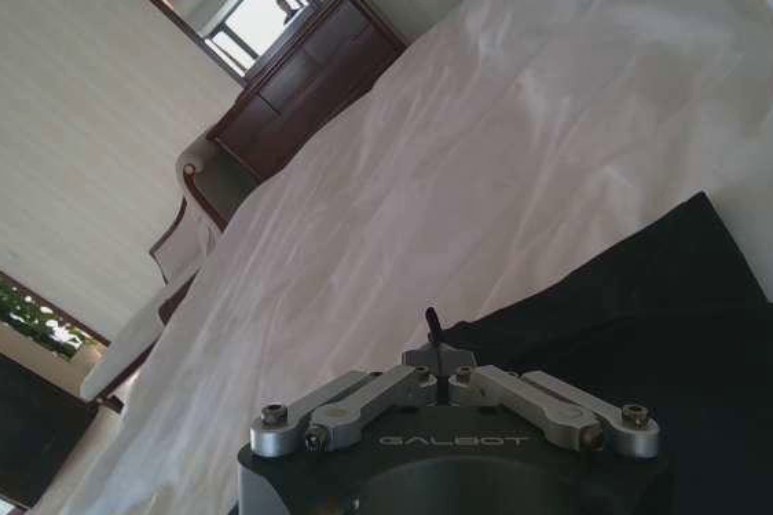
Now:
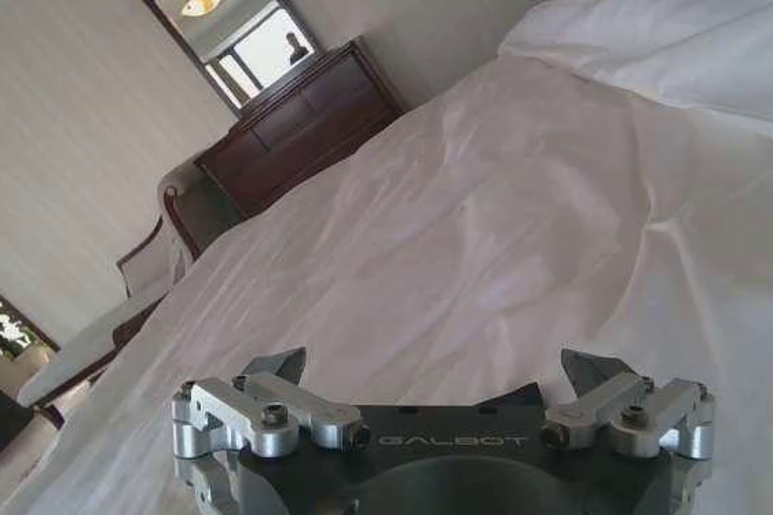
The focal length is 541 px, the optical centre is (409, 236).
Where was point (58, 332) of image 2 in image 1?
[106, 327]
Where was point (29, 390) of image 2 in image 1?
[89, 385]
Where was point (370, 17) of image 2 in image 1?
out of view
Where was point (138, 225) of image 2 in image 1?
[163, 211]
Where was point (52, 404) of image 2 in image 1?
[113, 394]
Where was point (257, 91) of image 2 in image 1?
[257, 59]
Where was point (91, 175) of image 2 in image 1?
[108, 168]
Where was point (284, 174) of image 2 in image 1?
[298, 135]
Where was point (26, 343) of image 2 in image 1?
[78, 343]
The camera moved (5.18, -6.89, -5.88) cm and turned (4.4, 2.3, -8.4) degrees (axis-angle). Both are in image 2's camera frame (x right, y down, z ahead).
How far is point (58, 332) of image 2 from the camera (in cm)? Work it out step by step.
In image 1: (106, 327)
Lens distortion: small
Corrected for the turn = (106, 327) rotated by (-4.4, -2.3, 8.4) degrees = (59, 324)
Parallax in y = 324 - 332 = -8 px, too small to triangulate
Estimated depth ~ 398.2 cm
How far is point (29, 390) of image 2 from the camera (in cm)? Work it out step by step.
In image 1: (89, 385)
Lens distortion: small
Corrected for the turn = (89, 385) rotated by (-4.4, -2.3, 8.4) degrees = (29, 382)
Parallax in y = 382 - 390 = -8 px, too small to triangulate
Estimated depth ~ 333.5 cm
